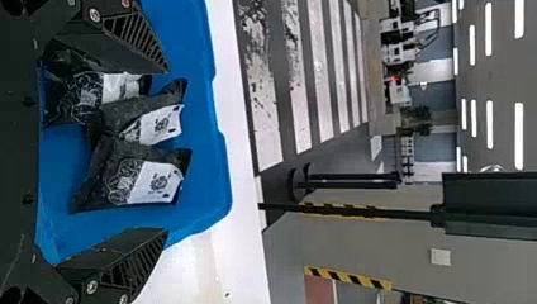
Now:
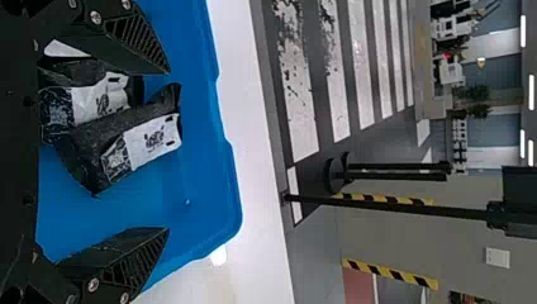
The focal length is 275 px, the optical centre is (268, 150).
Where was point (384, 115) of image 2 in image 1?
[342, 130]
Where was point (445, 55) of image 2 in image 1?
[394, 77]
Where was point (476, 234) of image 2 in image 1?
[421, 236]
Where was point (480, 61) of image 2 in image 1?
[423, 85]
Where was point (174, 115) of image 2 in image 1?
[180, 106]
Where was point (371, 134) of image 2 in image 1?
[331, 147]
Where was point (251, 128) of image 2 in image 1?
[234, 127]
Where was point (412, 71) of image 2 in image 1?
[366, 90]
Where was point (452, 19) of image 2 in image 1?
[399, 46]
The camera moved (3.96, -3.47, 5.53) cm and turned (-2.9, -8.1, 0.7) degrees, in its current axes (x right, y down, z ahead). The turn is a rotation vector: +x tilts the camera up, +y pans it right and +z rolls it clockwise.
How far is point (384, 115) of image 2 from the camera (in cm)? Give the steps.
In image 1: (342, 130)
Lens distortion: small
With the camera's turn undone = (342, 130) rotated by (2.9, 8.1, -0.7) degrees = (386, 113)
Parallax in x = 386 - 384 = 2 px, too small to triangulate
Depth by eye: about 395.6 cm
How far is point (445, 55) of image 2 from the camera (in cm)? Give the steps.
In image 1: (394, 77)
Lens distortion: small
With the camera's turn undone = (394, 77) rotated by (2.9, 8.1, -0.7) degrees = (446, 53)
Parallax in y = 53 - 55 = -2 px, too small to triangulate
Depth by eye: about 780.3 cm
